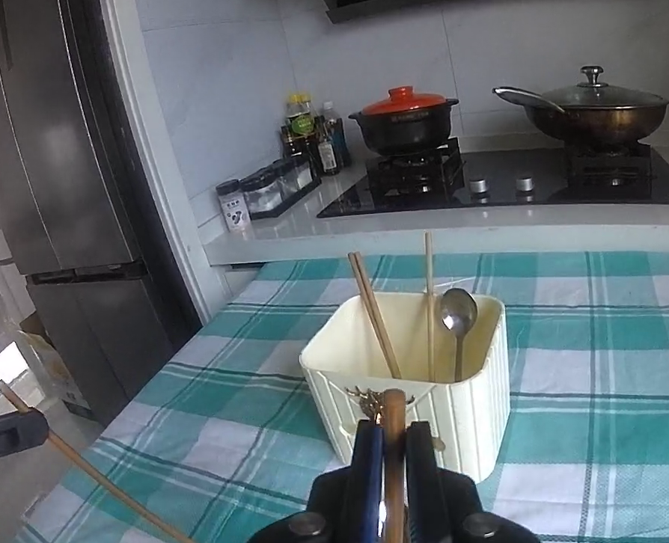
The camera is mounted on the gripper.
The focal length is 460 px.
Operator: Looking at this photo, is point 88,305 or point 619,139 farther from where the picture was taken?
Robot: point 88,305
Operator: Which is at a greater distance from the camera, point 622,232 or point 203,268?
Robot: point 203,268
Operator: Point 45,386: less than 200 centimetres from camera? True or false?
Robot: false
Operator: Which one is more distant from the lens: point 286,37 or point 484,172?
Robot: point 286,37
